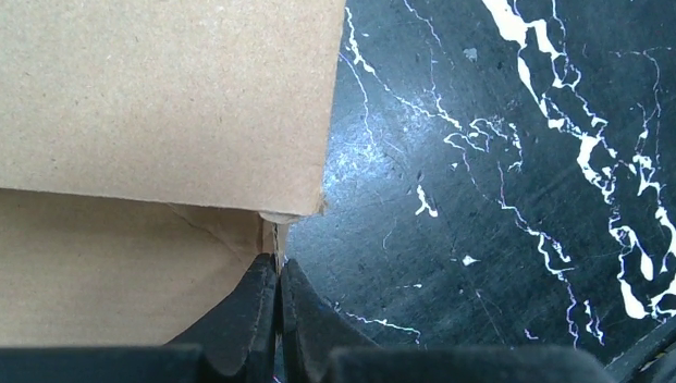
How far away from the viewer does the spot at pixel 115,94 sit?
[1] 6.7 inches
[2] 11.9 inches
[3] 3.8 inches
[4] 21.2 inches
3
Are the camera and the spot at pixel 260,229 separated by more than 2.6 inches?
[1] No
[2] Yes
2
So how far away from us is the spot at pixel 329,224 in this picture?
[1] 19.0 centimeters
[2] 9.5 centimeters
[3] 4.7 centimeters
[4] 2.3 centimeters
1
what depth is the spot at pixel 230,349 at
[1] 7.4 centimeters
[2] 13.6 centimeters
1
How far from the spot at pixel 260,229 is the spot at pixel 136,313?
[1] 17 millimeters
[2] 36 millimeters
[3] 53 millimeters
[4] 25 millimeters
3
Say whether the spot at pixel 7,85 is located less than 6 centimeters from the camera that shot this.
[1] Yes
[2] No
2
